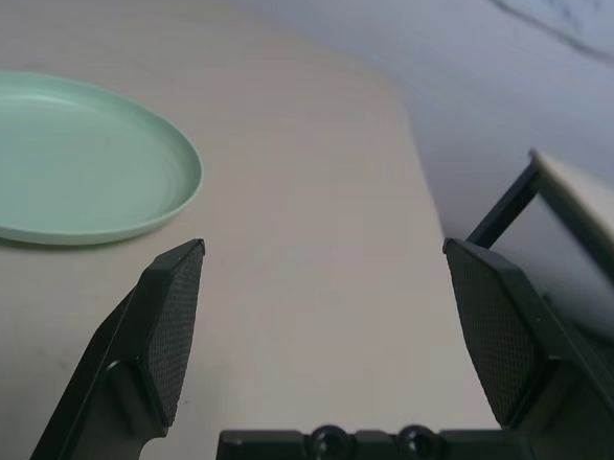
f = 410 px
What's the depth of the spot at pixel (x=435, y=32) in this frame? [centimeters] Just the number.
98.8
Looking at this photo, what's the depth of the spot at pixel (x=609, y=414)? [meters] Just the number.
0.066
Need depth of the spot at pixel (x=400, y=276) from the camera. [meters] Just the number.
0.356
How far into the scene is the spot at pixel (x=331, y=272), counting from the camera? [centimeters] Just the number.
32.4
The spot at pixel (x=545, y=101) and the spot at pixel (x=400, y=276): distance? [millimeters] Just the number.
967
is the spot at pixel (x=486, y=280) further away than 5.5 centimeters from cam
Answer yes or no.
Yes
